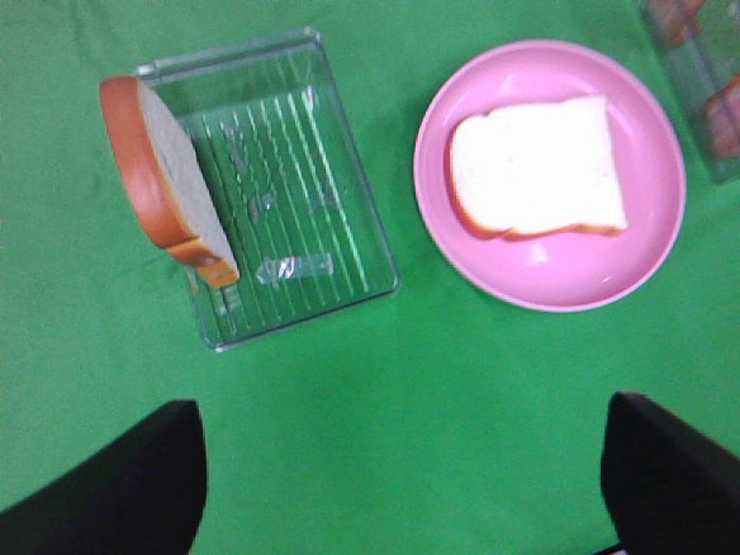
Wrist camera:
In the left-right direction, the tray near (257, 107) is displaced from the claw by 105 millimetres to the left.
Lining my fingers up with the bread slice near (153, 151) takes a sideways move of 126 millimetres to the left.
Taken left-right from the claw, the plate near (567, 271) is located 132 millimetres to the right.
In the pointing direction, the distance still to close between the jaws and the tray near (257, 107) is 395 millimetres.
